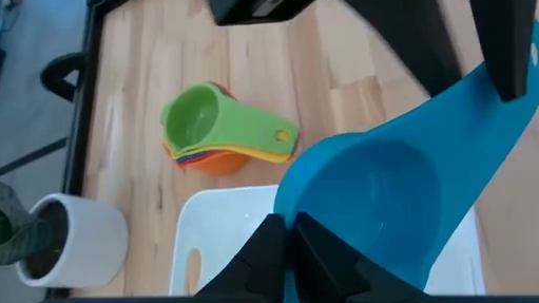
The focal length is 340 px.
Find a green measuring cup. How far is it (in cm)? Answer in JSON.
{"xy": [204, 121], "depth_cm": 34.8}
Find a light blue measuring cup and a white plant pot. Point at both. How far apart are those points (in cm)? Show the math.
Light blue measuring cup: pixel (389, 182), depth ≈ 12.4 cm
White plant pot: pixel (89, 264), depth ≈ 36.2 cm
Gap across the image ≈ 24.5 cm
Depth gap = 36.2 − 12.4 = 23.8 cm
Distance = √(gap across the image² + depth gap²) = √(24.5² + 23.8²) = 34.2 cm
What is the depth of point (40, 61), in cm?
284.9
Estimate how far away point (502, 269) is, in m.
0.222
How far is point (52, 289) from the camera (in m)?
0.412
